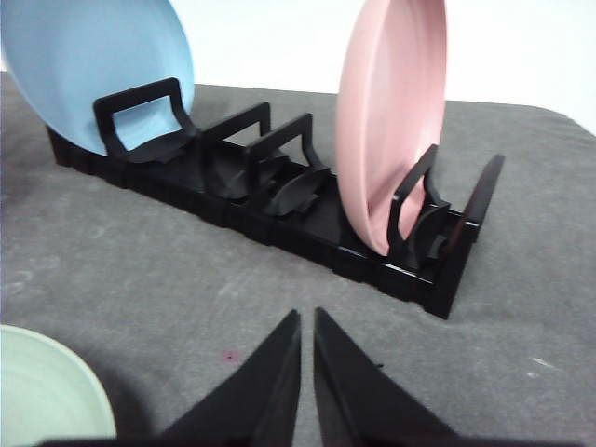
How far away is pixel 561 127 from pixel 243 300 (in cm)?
58.0

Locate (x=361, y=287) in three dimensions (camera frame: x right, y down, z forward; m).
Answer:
(0.041, 0.048, 0.312)

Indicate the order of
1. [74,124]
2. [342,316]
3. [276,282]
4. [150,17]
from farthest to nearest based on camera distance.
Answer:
[150,17]
[74,124]
[276,282]
[342,316]

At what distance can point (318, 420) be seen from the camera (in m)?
0.224

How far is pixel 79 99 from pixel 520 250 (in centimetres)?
42.2

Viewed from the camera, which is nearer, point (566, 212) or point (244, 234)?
point (244, 234)

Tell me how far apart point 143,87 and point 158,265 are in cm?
19.8

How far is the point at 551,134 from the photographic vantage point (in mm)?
607

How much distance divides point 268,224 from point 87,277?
0.135 m

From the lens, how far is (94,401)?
0.201 metres

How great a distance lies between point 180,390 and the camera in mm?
231

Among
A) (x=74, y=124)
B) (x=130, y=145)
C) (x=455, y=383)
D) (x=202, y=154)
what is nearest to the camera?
(x=455, y=383)

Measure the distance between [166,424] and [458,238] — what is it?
0.635 ft

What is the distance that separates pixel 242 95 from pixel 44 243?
0.410 metres

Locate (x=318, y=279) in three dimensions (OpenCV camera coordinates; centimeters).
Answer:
(0.9, 4.3, 31.4)

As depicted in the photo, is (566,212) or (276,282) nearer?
(276,282)

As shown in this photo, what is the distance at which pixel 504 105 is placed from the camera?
0.703 m

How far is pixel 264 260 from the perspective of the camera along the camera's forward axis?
1.076 feet

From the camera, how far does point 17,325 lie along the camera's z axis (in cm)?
25.9

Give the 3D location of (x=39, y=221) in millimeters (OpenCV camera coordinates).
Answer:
(-218, -1, 347)

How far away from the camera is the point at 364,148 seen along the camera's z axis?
0.232 m

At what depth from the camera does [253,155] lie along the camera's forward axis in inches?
12.85

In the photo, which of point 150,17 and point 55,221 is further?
point 150,17
